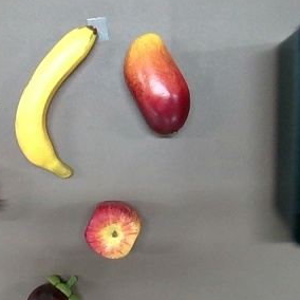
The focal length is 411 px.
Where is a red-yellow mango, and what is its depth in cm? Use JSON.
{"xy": [156, 85], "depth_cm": 46.6}
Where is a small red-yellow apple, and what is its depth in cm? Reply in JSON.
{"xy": [111, 228], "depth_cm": 48.8}
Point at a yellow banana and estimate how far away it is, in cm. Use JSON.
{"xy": [45, 100], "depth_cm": 49.4}
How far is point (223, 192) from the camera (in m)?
0.54
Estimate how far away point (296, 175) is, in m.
0.47
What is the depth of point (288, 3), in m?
0.50
